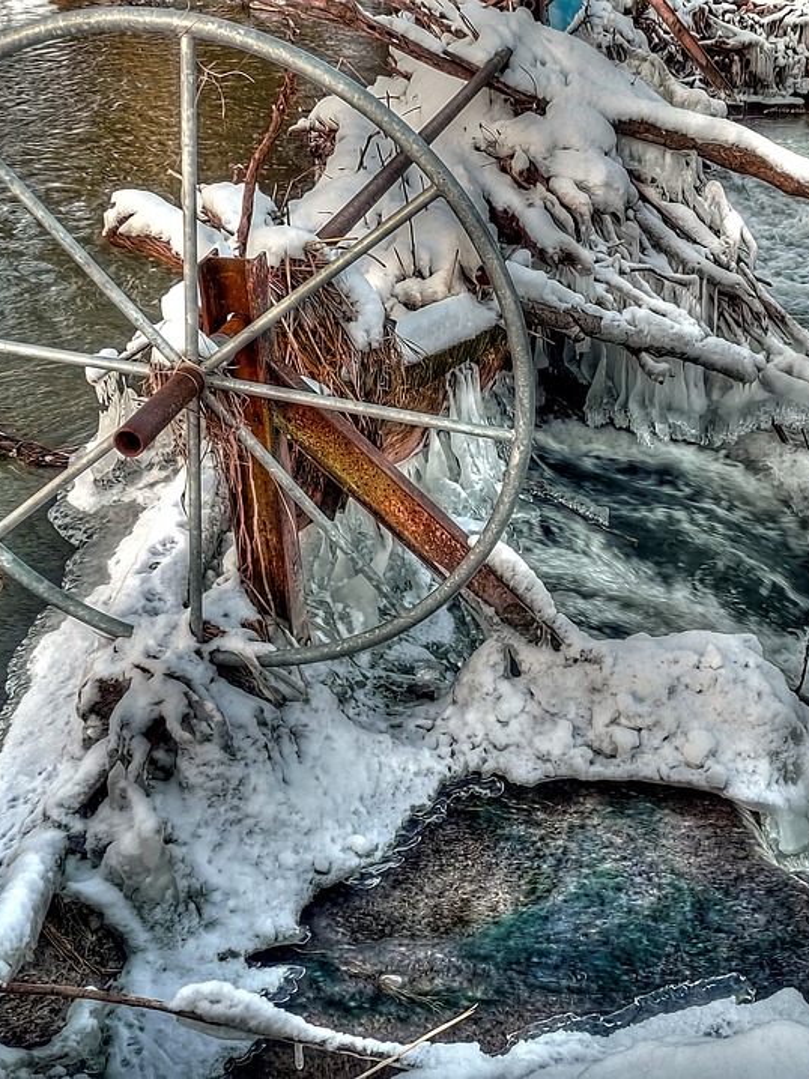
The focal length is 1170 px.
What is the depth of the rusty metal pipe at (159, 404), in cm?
217.0
